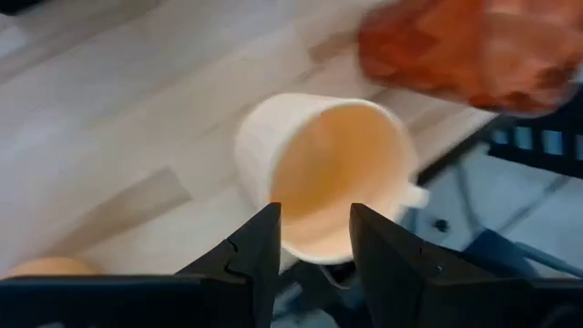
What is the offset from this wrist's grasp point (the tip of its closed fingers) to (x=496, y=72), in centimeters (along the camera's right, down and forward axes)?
(8.9, -6.5, 3.3)

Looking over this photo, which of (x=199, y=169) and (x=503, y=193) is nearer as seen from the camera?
(x=199, y=169)

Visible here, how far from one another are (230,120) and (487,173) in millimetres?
1852

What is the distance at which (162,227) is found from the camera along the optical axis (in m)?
0.21

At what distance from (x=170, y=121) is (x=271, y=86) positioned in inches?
2.93

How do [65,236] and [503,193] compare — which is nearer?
[65,236]

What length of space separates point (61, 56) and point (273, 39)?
0.416ft

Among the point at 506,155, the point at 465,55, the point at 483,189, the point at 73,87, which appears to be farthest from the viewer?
the point at 483,189

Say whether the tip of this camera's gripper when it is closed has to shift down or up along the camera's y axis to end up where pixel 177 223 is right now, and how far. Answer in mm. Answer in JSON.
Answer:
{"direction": "down", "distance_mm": 23}

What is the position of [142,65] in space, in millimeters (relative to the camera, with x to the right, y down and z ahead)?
(-93, -62, 180)

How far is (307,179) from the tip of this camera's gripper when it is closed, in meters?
0.12

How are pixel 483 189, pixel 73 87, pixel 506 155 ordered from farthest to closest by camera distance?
pixel 483 189 > pixel 506 155 > pixel 73 87

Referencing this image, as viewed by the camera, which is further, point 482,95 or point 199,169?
point 199,169

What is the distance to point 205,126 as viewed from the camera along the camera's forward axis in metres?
0.20

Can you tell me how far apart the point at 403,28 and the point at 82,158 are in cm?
21.5

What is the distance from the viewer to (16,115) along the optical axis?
0.537 ft

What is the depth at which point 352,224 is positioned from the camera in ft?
0.33

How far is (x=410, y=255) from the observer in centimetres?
6.7

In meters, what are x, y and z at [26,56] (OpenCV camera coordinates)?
(-0.144, -0.059, 0.158)

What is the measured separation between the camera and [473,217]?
5.635ft

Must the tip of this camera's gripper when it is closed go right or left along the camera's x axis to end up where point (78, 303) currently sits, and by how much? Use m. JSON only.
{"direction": "left", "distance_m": 0.036}

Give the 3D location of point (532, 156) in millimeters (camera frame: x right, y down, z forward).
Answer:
(421, -18, 515)

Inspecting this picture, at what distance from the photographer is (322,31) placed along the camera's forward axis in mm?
218

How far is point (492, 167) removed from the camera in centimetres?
166.1

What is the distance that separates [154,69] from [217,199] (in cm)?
9.9

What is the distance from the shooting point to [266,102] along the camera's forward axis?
0.22 meters

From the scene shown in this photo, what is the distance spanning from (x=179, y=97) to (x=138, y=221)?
0.09 meters
